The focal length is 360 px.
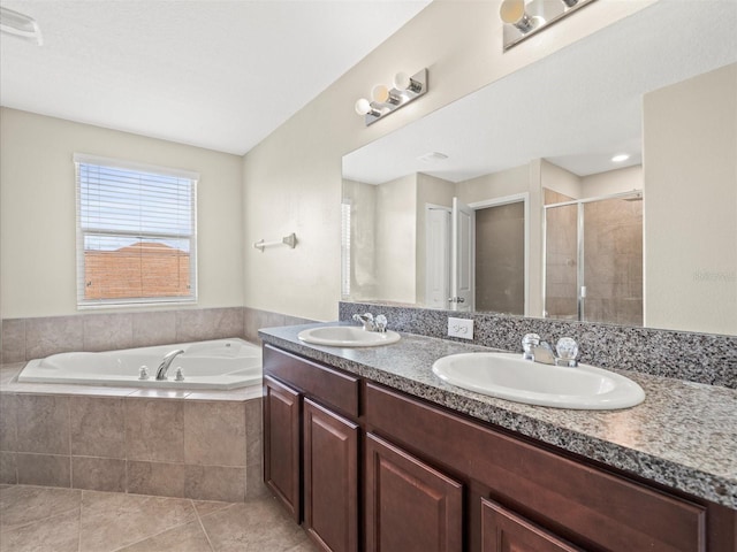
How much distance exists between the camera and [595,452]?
0.65 m

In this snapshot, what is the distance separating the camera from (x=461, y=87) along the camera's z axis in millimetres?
1548

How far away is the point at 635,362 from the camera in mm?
1068

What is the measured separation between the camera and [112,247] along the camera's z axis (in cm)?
308

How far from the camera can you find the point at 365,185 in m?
2.16

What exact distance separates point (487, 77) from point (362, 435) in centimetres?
144

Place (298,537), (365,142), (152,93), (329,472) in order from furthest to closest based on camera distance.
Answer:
(152,93) → (365,142) → (298,537) → (329,472)

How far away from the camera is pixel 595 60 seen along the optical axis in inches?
45.0

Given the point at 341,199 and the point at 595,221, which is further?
the point at 341,199

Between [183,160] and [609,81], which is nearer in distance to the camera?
[609,81]

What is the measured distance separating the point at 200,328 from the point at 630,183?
11.4ft

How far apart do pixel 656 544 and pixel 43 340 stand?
3.68 metres

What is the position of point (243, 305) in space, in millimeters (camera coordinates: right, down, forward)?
(-1289, 303, 3750)

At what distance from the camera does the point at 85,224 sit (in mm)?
2953

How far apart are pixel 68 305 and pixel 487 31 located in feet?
11.2

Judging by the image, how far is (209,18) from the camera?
1773 millimetres

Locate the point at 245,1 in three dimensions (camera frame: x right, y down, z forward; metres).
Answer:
(-0.56, -1.26, 1.67)

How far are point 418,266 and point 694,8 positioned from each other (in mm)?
1262

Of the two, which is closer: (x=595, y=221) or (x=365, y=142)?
(x=595, y=221)

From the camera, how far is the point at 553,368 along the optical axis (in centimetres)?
109

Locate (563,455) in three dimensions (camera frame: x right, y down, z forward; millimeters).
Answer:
(384, 354, 714)

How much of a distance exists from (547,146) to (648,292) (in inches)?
23.9

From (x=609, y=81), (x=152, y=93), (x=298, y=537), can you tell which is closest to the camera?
(x=609, y=81)
